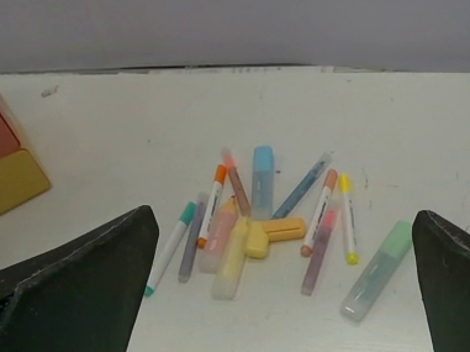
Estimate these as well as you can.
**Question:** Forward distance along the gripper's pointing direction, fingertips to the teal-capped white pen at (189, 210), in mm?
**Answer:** It's 242 mm.

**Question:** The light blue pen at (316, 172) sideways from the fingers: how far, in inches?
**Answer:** Just about 0.8 in right.

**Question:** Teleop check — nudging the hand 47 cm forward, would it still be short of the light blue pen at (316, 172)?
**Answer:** No

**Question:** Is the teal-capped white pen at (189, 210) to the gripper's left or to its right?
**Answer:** From what I can see, left.

